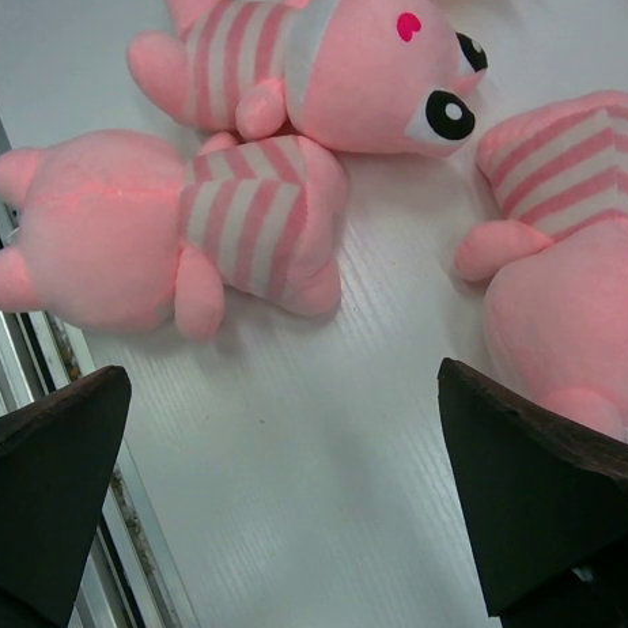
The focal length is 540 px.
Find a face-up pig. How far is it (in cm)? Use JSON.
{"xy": [356, 60], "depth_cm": 26.5}
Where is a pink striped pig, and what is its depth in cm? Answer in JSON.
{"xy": [604, 329], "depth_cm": 22.8}
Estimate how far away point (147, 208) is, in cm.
26.7
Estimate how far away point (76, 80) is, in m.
0.376
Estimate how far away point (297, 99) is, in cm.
28.0
